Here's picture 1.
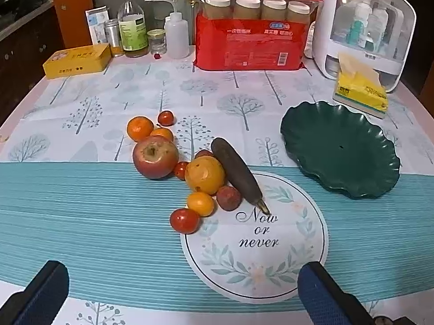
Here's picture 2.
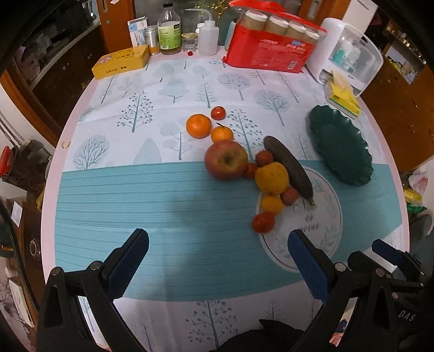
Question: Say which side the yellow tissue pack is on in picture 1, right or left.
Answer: right

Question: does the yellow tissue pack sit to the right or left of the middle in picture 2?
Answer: left

